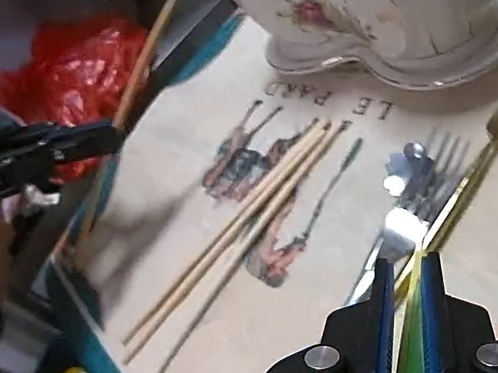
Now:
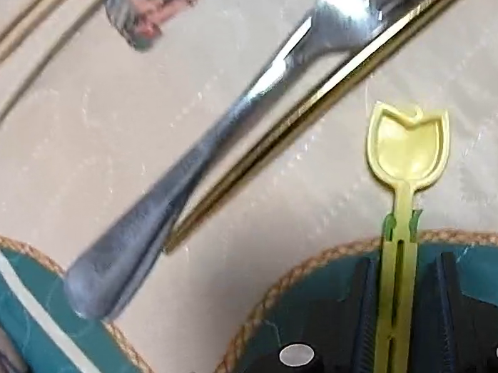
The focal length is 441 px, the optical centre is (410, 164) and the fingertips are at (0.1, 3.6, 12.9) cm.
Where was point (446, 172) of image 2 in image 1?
[497, 305]
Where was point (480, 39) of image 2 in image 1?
[496, 210]
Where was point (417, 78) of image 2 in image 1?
[462, 253]
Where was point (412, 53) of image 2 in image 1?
[454, 238]
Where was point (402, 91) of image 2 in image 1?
[455, 265]
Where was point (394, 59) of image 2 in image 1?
[444, 246]
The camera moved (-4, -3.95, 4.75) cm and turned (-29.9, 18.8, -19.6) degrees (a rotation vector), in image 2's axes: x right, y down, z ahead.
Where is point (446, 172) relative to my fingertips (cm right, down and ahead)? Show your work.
In image 1: (497, 305)
Lens distortion: small
Corrected for the turn = (497, 305) rotated by (29.9, -18.8, 19.6) degrees = (339, 67)
Shift in x = 339 - 446 = -107 px
Pixels from centre = 339 - 410 = -71 px
Depth = (focal length × move right - pixels from centre × move ahead) / shift = (441 × (-4) - (-71) × 4.75) / (-107) = (-1764 - (-337.25)) / (-107) = -1426.75 / (-107) = 13.3 cm
Right of the camera = (x - centre x) × depth / focal length = (446 - 410) × 13.3 / 441 = 1.1 cm
Down from the camera = (y - centre y) × depth / focal length = (172 - 164) × 13.3 / 441 = 0.2 cm
From the fingertips = (right, down, depth) - fingertips = (1.1, 0.2, 13.3) - (0.1, 3.6, 12.9) = (1.0, -3.4, 0.4) cm
Between the fingers? no
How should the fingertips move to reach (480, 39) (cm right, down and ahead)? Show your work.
In image 1: (496, 210)
Lens distortion: small
Corrected for the turn = (496, 210) rotated by (29.9, -18.8, 19.6) degrees = (371, -26)
Shift in x = 371 - 480 = -109 px
Pixels from centre = 371 - 410 = -39 px
Depth = (focal length × move right - pixels from centre × move ahead) / shift = (441 × (-4) - (-39) × 4.75) / (-109) = (-1764 - (-185.25)) / (-109) = -1578.75 / (-109) = 14.5 cm
Right of the camera ≈ 2.4 cm
Down from the camera ≈ -4.3 cm
From the fingertips = (right, down, depth) - fingertips = (2.4, -4.3, 14.5) - (0.1, 3.6, 12.9) = (2.3, -7.9, 1.6) cm
Between the fingers? no
